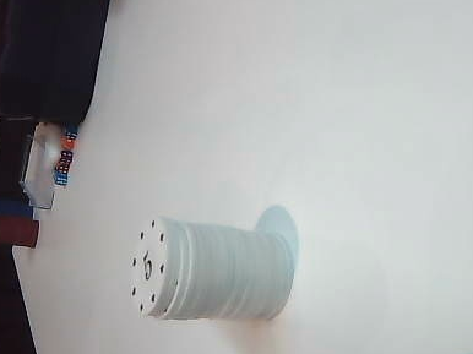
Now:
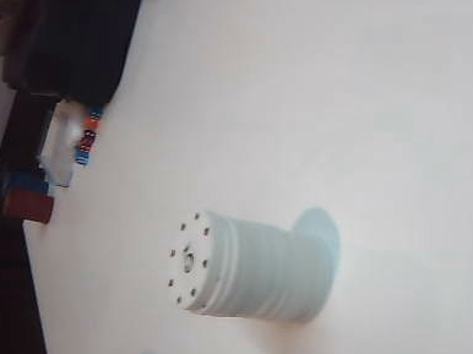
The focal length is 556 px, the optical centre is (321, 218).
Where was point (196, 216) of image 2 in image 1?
[153, 223]
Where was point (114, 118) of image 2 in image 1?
[88, 136]
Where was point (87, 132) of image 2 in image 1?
[64, 153]
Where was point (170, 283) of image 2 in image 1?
[134, 291]
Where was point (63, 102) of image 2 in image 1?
[41, 125]
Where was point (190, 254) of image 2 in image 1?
[149, 261]
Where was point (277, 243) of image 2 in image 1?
[234, 242]
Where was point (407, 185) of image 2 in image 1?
[353, 175]
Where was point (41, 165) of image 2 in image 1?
[24, 190]
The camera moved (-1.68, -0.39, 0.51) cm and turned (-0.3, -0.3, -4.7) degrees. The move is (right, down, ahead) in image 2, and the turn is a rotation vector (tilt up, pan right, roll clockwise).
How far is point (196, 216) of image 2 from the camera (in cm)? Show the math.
In image 1: (153, 223)
Lens distortion: small
Corrected for the turn = (153, 223) rotated by (0.3, 0.3, 4.7) degrees = (156, 206)
Shift in x = 156 - 196 = -40 px
Pixels from centre = 156 - 321 = -165 px
Depth = (focal length * move right - pixels from centre * move ahead) / shift = (556 * (-1.68) - (-165) * 0.51) / (-40) = (-934.08 - (-84.15)) / (-40) = -849.93 / (-40) = 21.2 cm
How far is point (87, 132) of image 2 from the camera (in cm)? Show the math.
In image 1: (64, 153)
Lens distortion: small
Corrected for the turn = (64, 153) rotated by (0.3, 0.3, 4.7) degrees = (74, 130)
Shift in x = 74 - 87 = -13 px
Pixels from centre = 74 - 321 = -247 px
Depth = (focal length * move right - pixels from centre * move ahead) / shift = (556 * (-1.68) - (-247) * 0.51) / (-13) = (-934.08 - (-125.97)) / (-13) = -808.11 / (-13) = 62.2 cm
